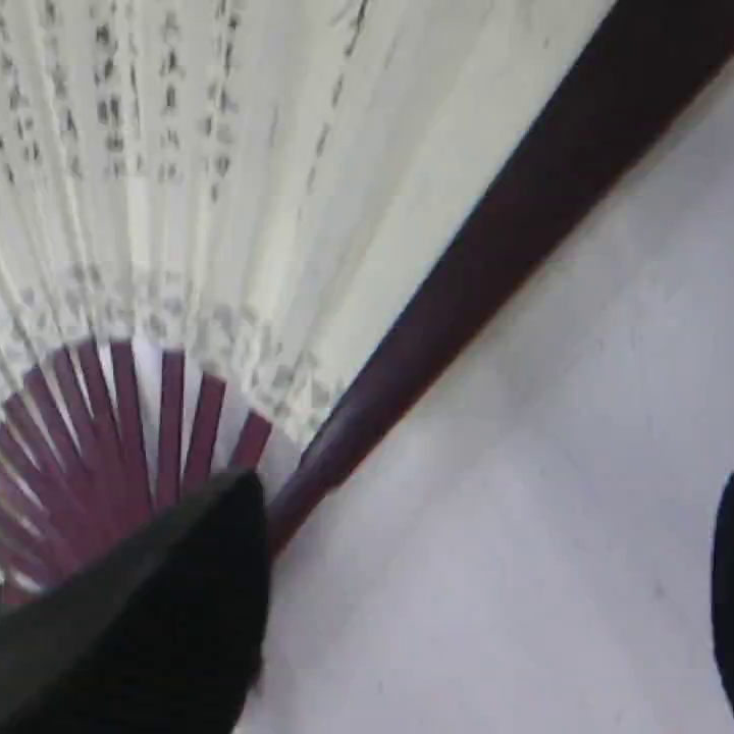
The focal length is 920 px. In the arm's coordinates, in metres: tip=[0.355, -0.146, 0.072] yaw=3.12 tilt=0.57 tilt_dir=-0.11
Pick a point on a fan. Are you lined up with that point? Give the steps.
Fan: at (156, 185)
Going straight down, the gripper lands at: (707, 360)
Gap right in the image ≈ -0.163 m
Gap up in the image ≈ 0.021 m
Image right, in the arm's axes = (cos(yaw), sin(yaw)) = (cos(3.12), sin(3.12)) = (-1.000, 0.022)
Image up, in the arm's axes = (-sin(yaw), cos(yaw)) = (-0.022, -1.000)
Move = gap right * image right + gap up * image up = -0.163 * (-1.000, 0.022) + 0.021 * (-0.022, -1.000) = (0.163, -0.025) m
Goal = tip + move = (0.355, -0.146) + (0.163, -0.025) = (0.518, -0.171) m
Distance to move = sqrt(0.163^2 + (-0.025)^2) = 0.165 m
Lined up (within 0.02 m)? 0.165 >= 0.02, so no
